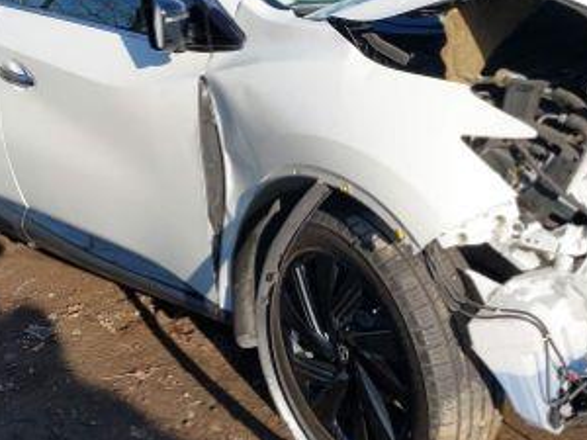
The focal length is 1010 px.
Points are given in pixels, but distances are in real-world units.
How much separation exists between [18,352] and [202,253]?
1.27m

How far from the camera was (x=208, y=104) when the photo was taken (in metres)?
3.19

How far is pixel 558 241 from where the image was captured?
2509 mm

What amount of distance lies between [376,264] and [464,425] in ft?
1.61

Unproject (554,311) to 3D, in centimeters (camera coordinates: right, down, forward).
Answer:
(64, 23, 249)

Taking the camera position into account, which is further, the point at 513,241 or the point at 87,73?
the point at 87,73

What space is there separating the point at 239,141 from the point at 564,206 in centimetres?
104

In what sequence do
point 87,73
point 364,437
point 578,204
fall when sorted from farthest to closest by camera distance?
point 87,73
point 364,437
point 578,204

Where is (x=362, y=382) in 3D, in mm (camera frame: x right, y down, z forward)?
(201, 467, 2935)

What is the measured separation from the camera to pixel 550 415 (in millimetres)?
2533

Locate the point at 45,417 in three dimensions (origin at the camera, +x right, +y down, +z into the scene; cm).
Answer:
(-89, 71, 372)

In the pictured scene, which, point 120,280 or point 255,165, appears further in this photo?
point 120,280

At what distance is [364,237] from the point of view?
2722 mm

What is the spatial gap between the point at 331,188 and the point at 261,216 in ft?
1.18

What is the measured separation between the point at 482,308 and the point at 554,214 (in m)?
0.30

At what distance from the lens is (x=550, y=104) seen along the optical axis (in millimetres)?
2694

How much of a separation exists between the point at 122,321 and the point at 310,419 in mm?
1505

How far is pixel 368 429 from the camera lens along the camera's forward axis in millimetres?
2990

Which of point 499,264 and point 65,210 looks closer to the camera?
point 499,264

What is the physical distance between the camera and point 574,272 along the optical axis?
256 centimetres

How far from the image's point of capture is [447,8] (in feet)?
9.44

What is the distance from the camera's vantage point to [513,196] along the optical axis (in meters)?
2.47

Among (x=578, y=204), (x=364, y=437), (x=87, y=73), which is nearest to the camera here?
(x=578, y=204)
